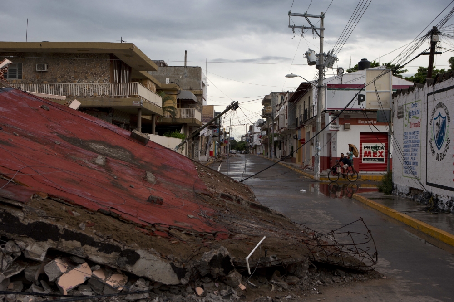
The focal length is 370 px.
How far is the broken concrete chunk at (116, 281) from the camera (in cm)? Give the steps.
Edges: (105, 281), (127, 281)
Actual size ≈ 22.3 cm
Apparent size = 127 − 105 = 22 px
Depth = focal length × actual size ÷ apparent size = 370 × 22.3 ÷ 22 = 375.0 cm
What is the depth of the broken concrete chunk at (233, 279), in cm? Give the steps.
Edges: (238, 272), (228, 285)
Actual size ≈ 18.4 cm
Apparent size = √((238 − 228)² + (285 − 272)²) = 16 px
Depth = focal length × actual size ÷ apparent size = 370 × 18.4 ÷ 16 = 425.5 cm
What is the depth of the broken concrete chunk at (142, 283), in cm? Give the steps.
Edges: (135, 282), (149, 282)
Actual size ≈ 14.8 cm
Apparent size = 149 − 135 = 14 px
Depth = focal length × actual size ÷ apparent size = 370 × 14.8 ÷ 14 = 391.1 cm
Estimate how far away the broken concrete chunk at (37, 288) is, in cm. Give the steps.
Edges: (30, 286), (43, 292)
Actual size ≈ 13.8 cm
Apparent size = √((43 − 30)² + (292 − 286)²) = 14 px
Depth = focal length × actual size ÷ apparent size = 370 × 13.8 ÷ 14 = 364.7 cm
